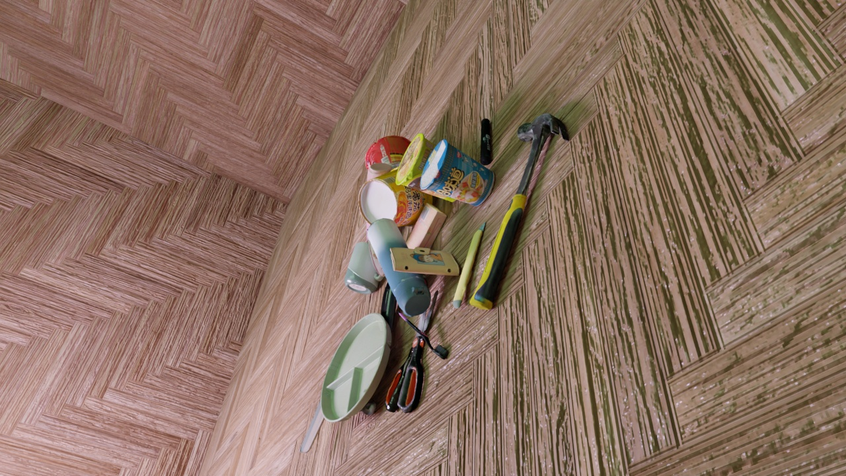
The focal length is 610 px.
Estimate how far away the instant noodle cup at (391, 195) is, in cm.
131.3
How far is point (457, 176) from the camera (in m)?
1.04
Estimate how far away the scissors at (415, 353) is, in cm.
107.5
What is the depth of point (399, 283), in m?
1.10
